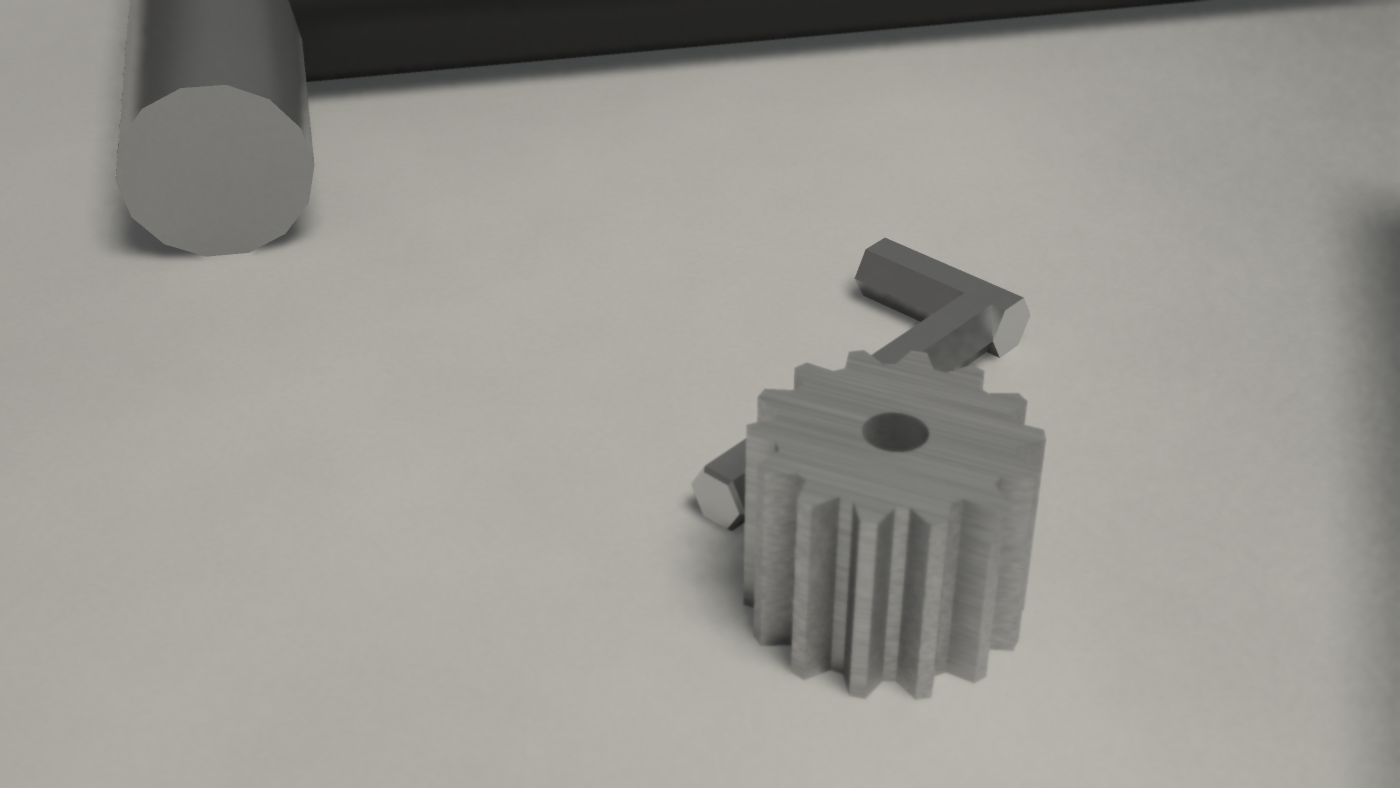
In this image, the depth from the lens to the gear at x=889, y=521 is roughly 0.19 m.
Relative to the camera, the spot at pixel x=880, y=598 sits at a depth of 0.19 m.
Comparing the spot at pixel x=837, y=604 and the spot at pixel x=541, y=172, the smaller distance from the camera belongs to the spot at pixel x=837, y=604.
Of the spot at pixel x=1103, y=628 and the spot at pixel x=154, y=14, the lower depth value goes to the spot at pixel x=1103, y=628.
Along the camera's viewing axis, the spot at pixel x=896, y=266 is 0.26 m out.
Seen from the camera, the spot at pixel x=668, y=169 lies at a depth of 0.29 m.
